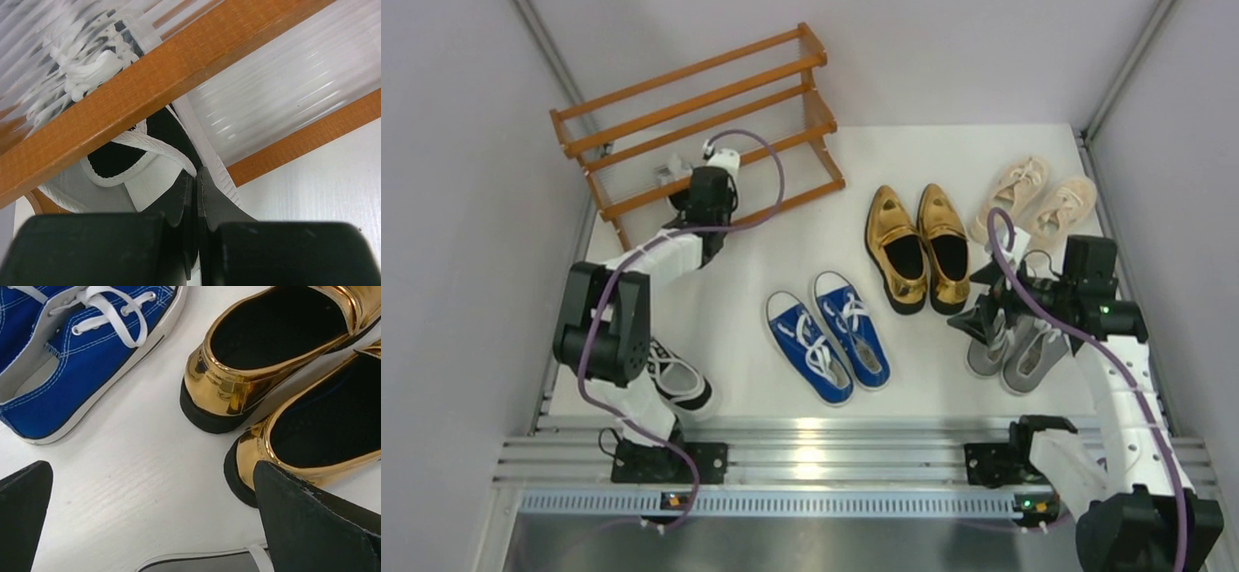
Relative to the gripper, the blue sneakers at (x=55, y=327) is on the left.
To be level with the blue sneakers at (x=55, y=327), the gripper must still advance 7 inches.
